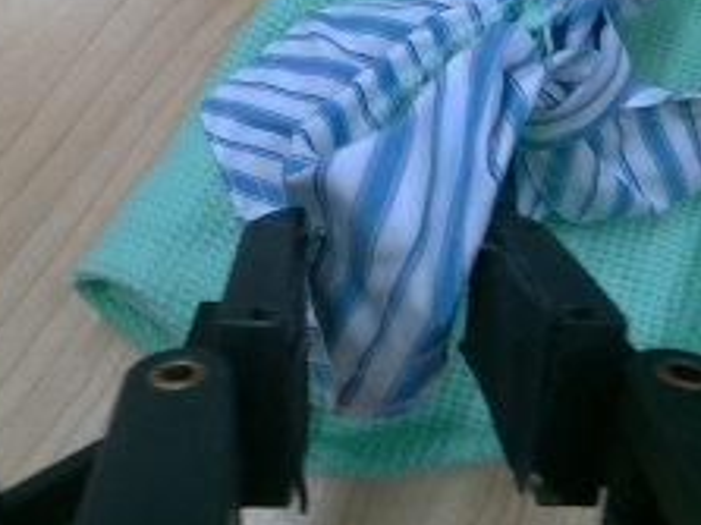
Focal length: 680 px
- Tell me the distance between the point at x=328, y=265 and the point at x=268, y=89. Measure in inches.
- Straight line: 2.0in.
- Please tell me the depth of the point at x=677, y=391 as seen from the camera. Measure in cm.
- Close to 6.8cm.
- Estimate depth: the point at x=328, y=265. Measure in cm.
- The point at x=328, y=265 sits about 9.7cm away.
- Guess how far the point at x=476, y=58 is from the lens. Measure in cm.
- Looks like 9.7cm.
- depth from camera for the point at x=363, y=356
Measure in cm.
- Maybe 9.7cm.
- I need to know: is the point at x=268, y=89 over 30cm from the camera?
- No
